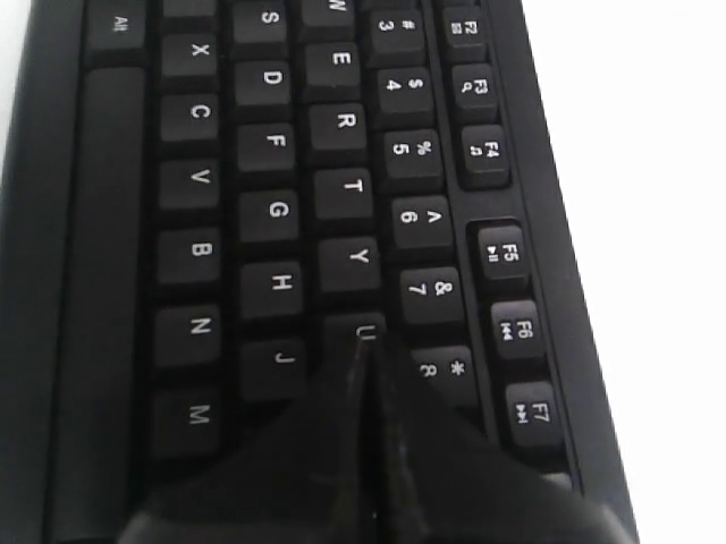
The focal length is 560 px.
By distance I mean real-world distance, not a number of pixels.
1. Estimate the distance that separates the spot at (116,221) and the spot at (285,61). Round it.
6 centimetres
2. Estimate the distance that separates the spot at (118,271) and the spot at (178,440). Round it.
4 centimetres
3. Estimate the distance that separates the spot at (441,142) and the spot at (74,120). Round it.
10 centimetres
4. Can you tell how far the spot at (178,440) is from the camera? Round it.
12 centimetres
5. Say whether the spot at (118,271) is located less than 20 centimetres from the camera that shot this. Yes or no?
yes
6. So is the spot at (441,142) further from the camera than 9 centimetres, would you say? Yes or no?
yes
